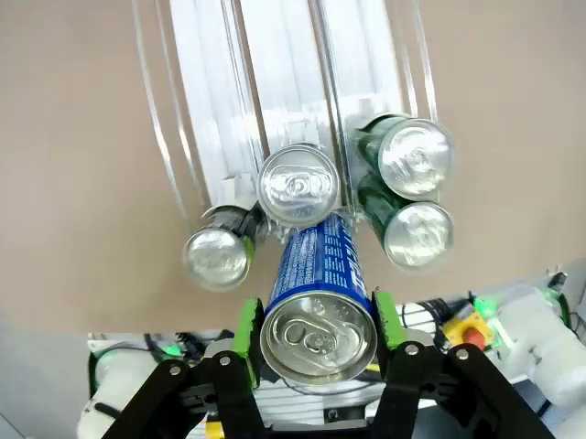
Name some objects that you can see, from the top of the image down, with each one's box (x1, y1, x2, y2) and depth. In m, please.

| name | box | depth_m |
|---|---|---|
| green soda can | [353, 114, 453, 200] | 0.194 |
| silver soda can | [257, 144, 340, 228] | 0.204 |
| green soda can | [358, 173, 453, 269] | 0.213 |
| silver soda can | [183, 206, 264, 291] | 0.242 |
| silver soda can | [261, 214, 376, 385] | 0.128 |

